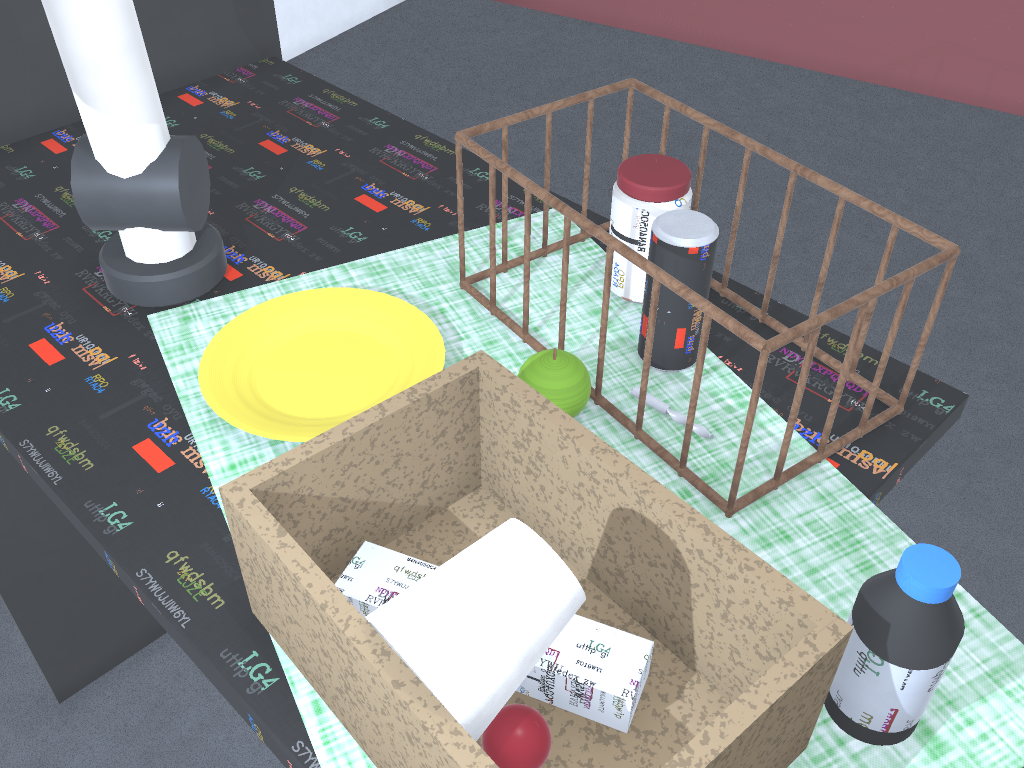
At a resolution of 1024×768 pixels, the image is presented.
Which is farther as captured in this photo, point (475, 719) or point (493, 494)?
point (493, 494)

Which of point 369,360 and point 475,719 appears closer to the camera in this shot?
point 475,719

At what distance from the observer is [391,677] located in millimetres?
478

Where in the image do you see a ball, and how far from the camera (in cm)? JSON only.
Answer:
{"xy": [518, 738], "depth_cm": 53.9}

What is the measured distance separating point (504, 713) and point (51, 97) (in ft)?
3.203

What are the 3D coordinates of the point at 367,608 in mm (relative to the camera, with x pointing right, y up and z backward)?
(-91, -141, -614)

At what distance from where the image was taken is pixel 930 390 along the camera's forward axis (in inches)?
32.59

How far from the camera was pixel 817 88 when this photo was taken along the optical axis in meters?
3.546

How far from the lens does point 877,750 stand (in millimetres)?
579

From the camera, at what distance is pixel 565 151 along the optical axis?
3164mm

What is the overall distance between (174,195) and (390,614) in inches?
20.32

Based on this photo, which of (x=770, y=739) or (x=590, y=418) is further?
(x=590, y=418)

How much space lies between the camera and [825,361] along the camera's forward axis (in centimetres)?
84.6

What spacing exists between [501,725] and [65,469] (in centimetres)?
41.4

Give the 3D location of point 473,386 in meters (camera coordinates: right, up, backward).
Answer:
(-0.026, -0.002, -0.666)

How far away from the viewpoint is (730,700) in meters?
0.597

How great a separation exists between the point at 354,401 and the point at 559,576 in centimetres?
36.2

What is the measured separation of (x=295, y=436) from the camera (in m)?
0.754
